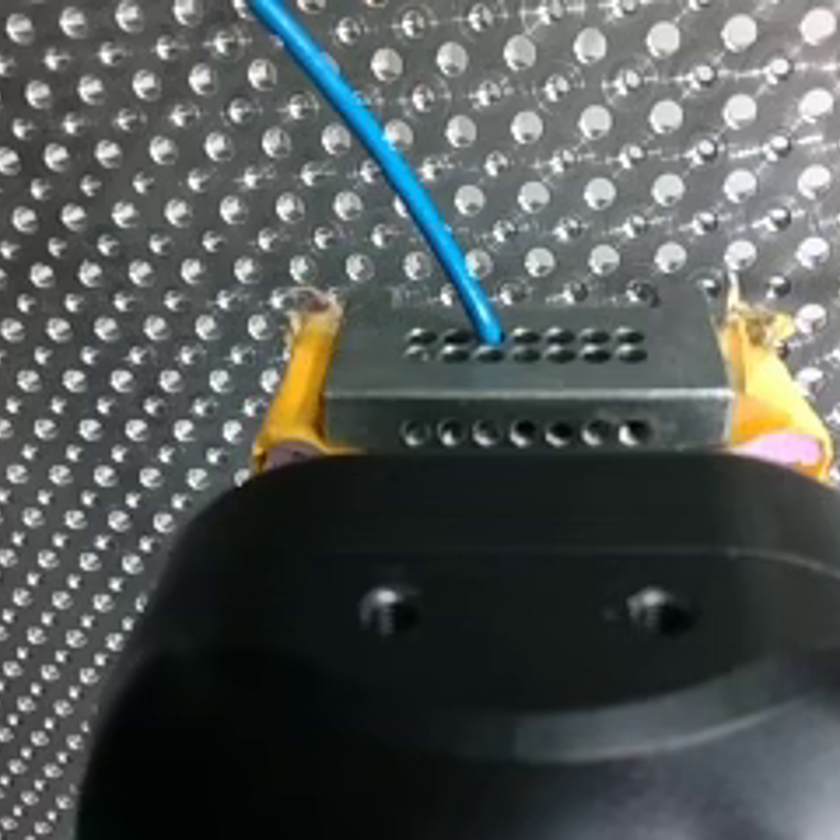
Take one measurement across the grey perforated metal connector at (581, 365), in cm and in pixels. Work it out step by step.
Real span: about 4.6 cm
Edge pixels: (330, 365), (726, 365)
Span in pixels = 726 - 330 = 396 px
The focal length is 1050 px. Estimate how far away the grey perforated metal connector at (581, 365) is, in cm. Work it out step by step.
Depth = focal length * real span / span in pixels = 1050 * 4.6 / 396 = 12.2 cm
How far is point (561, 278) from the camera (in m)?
0.33
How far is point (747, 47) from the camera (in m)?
0.28
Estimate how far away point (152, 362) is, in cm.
37.8
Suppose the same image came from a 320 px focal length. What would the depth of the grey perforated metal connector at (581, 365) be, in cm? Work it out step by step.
Depth = focal length * real span / span in pixels = 320 * 4.6 / 396 = 3.7 cm
